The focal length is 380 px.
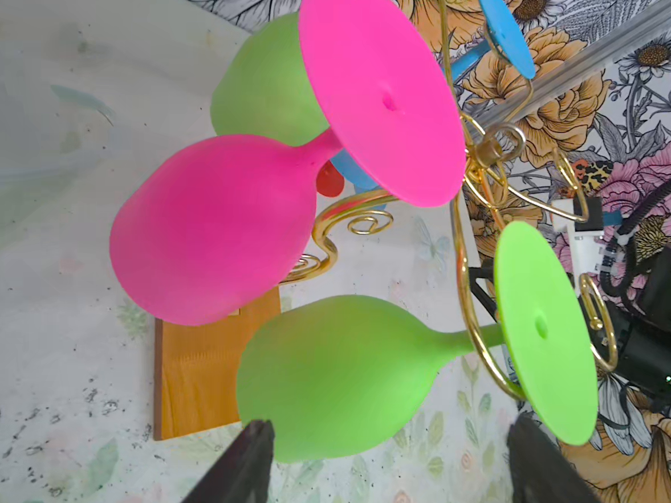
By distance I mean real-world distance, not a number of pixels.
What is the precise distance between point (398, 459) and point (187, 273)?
437mm

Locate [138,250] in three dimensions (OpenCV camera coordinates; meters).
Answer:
(-0.090, -0.002, 0.197)

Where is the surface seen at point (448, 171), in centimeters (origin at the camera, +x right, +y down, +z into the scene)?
(4.0, -2.7, 13.0)

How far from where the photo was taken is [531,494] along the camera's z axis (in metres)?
0.09

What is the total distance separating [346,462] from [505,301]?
0.41 meters

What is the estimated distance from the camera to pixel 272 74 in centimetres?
24.0

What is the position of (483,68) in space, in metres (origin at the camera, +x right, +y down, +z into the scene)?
(0.300, -0.349, 0.724)

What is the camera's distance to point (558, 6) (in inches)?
23.45

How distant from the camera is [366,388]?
6.99 inches

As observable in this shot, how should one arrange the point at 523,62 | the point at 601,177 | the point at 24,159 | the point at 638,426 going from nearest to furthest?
1. the point at 523,62
2. the point at 24,159
3. the point at 638,426
4. the point at 601,177

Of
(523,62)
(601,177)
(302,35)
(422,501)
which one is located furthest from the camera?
(601,177)

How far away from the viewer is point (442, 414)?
591 mm

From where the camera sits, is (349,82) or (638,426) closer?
(349,82)

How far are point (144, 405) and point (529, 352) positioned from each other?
0.34 meters

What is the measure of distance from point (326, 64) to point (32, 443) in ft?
1.16

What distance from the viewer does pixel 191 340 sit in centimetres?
38.5

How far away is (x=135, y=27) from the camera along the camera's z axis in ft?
1.54

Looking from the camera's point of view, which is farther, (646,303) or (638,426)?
(638,426)

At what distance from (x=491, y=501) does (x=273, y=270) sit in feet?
2.01

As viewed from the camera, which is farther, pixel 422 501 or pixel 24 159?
pixel 422 501

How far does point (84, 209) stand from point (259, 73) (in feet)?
0.78

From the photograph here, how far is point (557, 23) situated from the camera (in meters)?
0.63

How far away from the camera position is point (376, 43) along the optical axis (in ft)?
0.40
